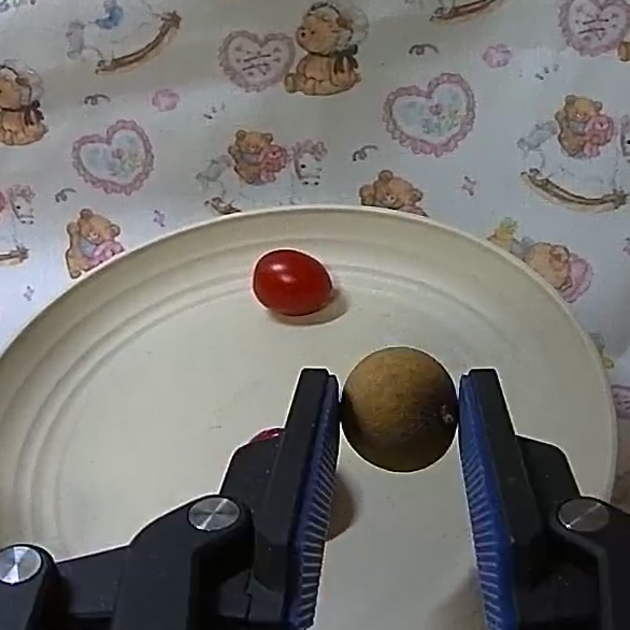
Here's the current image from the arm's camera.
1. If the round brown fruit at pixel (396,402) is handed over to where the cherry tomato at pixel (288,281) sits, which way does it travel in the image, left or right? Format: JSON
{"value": "left"}
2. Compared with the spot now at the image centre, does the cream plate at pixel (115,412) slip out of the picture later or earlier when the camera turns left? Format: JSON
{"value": "later"}
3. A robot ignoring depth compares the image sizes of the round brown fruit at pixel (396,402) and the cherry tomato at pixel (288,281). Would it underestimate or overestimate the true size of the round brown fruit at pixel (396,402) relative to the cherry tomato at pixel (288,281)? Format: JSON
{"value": "overestimate"}
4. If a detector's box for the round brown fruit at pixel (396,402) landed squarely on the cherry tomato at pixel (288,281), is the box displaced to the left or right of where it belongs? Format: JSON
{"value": "left"}
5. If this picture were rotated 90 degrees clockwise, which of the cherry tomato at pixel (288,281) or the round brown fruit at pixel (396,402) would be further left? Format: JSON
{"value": "the round brown fruit"}
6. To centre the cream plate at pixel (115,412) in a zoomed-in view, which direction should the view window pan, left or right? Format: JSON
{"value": "left"}
